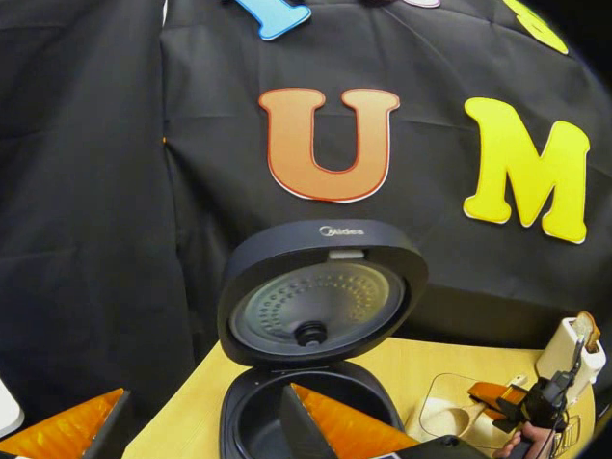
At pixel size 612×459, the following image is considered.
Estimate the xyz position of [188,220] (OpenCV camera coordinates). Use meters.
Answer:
(-0.325, -0.033, 0.807)

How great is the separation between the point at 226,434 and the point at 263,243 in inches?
9.65

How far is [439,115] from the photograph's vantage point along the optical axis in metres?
0.549

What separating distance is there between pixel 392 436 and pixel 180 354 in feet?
3.209

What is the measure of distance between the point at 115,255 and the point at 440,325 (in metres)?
0.849

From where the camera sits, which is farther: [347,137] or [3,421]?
[347,137]

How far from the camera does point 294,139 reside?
0.675m

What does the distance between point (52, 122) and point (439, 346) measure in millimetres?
1119

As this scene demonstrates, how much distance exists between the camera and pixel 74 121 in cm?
55.4

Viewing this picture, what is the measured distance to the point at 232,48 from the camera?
0.680 m

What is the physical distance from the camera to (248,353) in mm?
331

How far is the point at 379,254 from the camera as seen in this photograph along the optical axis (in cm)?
25.6

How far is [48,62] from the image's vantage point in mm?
447

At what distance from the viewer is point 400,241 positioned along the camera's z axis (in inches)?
10.25

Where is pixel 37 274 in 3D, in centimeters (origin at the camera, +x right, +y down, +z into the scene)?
(-65.0, 10.8, 52.7)

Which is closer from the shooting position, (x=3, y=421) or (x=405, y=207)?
(x=3, y=421)

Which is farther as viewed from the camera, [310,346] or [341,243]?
[310,346]

